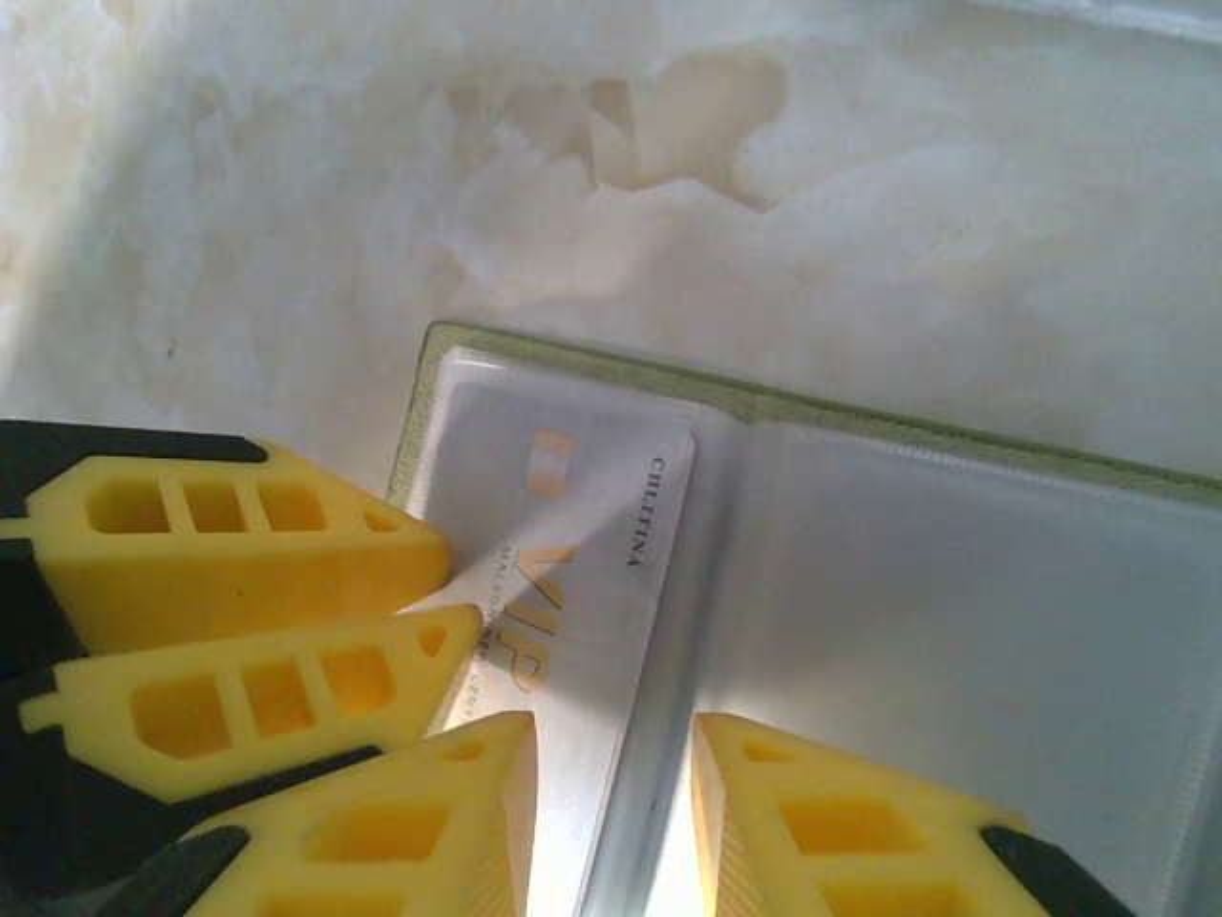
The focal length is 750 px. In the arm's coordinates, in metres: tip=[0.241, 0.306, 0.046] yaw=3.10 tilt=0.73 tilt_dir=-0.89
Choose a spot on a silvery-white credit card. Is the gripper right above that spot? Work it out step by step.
Silvery-white credit card: at (554, 476)
Spot straight below the gripper: (716, 699)
Error right in the picture ~ -0.028 m
Error up in the picture ~ 0.037 m
Picture right, in the arm's axes = (cos(yaw), sin(yaw)) = (cos(3.10), sin(3.10)) = (-0.999, 0.042)
Picture up, in the arm's axes = (-sin(yaw), cos(yaw)) = (-0.042, -0.999)
Move = error right * picture right + error up * picture up = -0.028 * (-0.999, 0.042) + 0.037 * (-0.042, -0.999) = (0.026, -0.038) m
Target = tip + move = (0.241, 0.306) + (0.026, -0.038) = (0.267, 0.268) m
Length of the move = sqrt(0.026**2 + (-0.038)**2) = 0.046 m
Lined up (within 0.02 m)? 0.046 >= 0.02, so no
